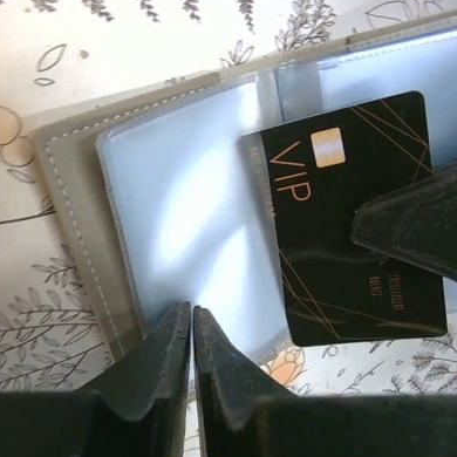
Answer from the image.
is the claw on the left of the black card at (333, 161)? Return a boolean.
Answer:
True
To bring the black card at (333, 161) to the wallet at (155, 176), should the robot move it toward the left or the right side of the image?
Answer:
left
